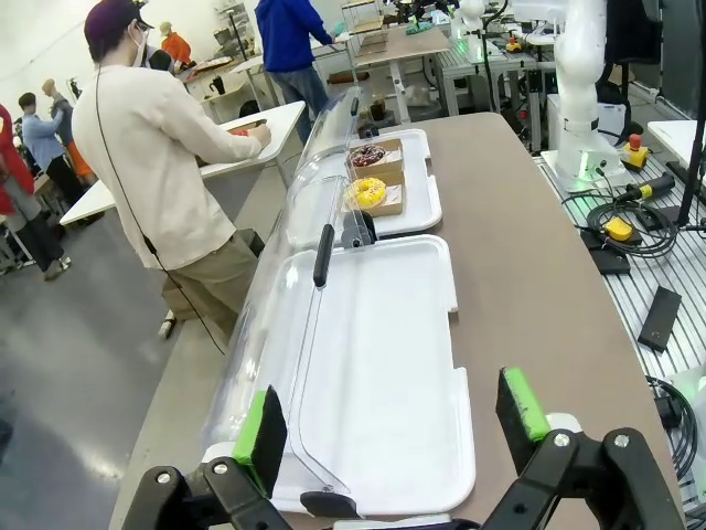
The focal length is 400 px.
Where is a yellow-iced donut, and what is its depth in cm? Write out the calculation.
Location: (366, 192)
Edges: (356, 196), (385, 189)
Apparent size = sqrt((385 - 356)^2 + (196 - 189)^2) = 30 px
Actual size ≈ 6.4 cm
Depth = focal length * actual size / apparent size = 400 * 6.4 / 30 = 85.3 cm
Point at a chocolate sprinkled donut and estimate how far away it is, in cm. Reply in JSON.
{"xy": [366, 157], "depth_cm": 94.0}
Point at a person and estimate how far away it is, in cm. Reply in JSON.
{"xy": [166, 167], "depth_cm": 88.7}
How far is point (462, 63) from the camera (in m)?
2.114
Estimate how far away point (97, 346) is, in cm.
212.7
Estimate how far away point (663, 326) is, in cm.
57.6
